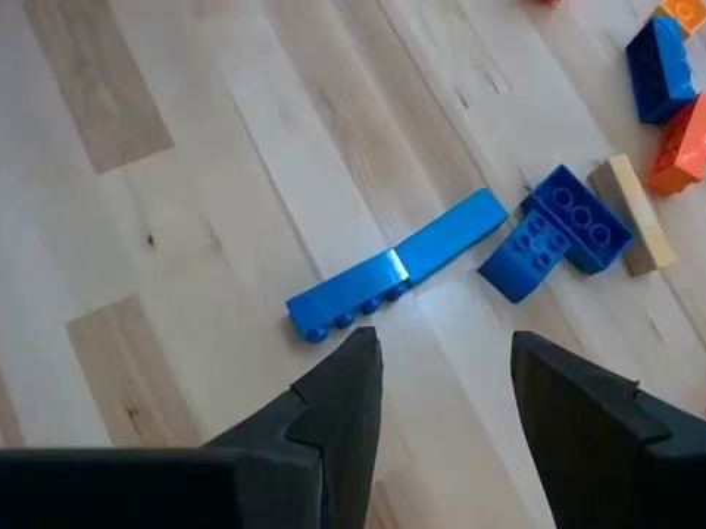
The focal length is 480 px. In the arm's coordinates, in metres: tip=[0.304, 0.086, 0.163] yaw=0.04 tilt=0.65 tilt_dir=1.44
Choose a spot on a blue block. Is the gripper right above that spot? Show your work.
Blue block: pixel (561, 228)
Spot straight below the gripper: (386, 381)
Error right in the image ≈ 0.103 m
Error up in the image ≈ 0.089 m
Image right, in the arm's axes = (cos(yaw), sin(yaw)) = (cos(0.04), sin(0.04)) = (0.999, 0.040)
Image up, in the arm's axes = (-sin(yaw), cos(yaw)) = (-0.040, 0.999)
Move = error right × image right + error up × image up = 0.103 × (0.999, 0.040) + 0.089 × (-0.040, 0.999) = (0.099, 0.093) m
New position = tip + move = (0.304, 0.086) + (0.099, 0.093) = (0.403, 0.179) m
Length of the move = √(0.099² + 0.093²) = 0.136 m
Lined up (within 0.02 m)? 0.136 ≥ 0.02, so no
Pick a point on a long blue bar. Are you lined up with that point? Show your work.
Long blue bar: pixel (399, 265)
Spot straight below the gripper: (386, 381)
Error right in the image ≈ 0.006 m
Error up in the image ≈ 0.063 m
Image right, in the arm's axes = (cos(yaw), sin(yaw)) = (cos(0.04), sin(0.04)) = (0.999, 0.040)
Image up, in the arm's axes = (-sin(yaw), cos(yaw)) = (-0.040, 0.999)
Move = error right × image right + error up × image up = 0.006 × (0.999, 0.040) + 0.063 × (-0.040, 0.999) = (0.003, 0.063) m
New position = tip + move = (0.304, 0.086) + (0.003, 0.063) = (0.307, 0.149) m
Length of the move = √(0.003² + 0.063²) = 0.063 m
Lined up (within 0.02 m)? 0.063 ≥ 0.02, so no
